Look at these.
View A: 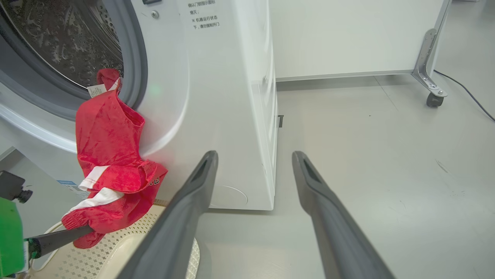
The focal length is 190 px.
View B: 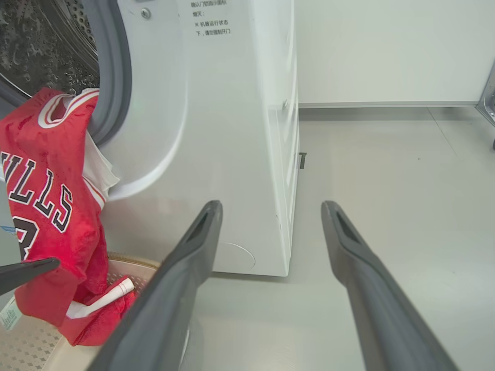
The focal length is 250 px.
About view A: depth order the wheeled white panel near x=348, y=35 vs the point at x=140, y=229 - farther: The wheeled white panel near x=348, y=35
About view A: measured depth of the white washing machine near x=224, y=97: 239 mm
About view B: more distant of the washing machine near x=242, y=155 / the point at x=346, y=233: The washing machine near x=242, y=155
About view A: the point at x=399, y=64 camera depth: 687 mm
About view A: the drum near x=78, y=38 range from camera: 466 mm
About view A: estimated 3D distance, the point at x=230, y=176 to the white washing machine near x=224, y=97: 158 mm
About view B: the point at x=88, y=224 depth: 313 mm
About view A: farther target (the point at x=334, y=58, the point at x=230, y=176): The point at x=334, y=58
